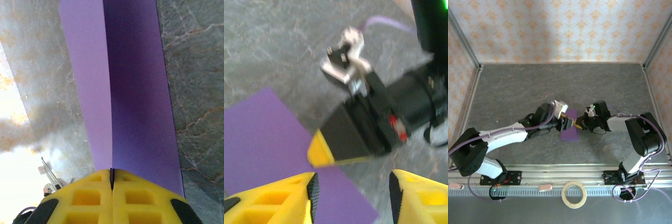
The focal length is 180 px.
### Is the robot's tool lined up with the sheet at column 249, row 135, allowing 5 cm of error? Return JSON.
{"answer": false}

### How much reach is still needed along the approach axis to get level with the sheet at column 249, row 135? In centimeters, please. Return JSON.
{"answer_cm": 10.4}

